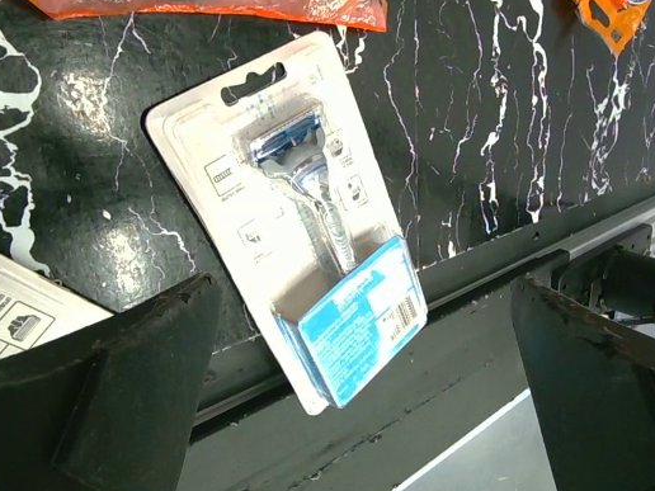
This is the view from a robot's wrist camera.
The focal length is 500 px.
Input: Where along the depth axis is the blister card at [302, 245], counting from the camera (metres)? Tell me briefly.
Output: Seen from the camera, the blister card at [302, 245] lies at a depth of 0.265 m.
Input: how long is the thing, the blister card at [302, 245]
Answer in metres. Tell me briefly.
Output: A ruler laid along the blister card at [302, 245] would read about 0.186 m.
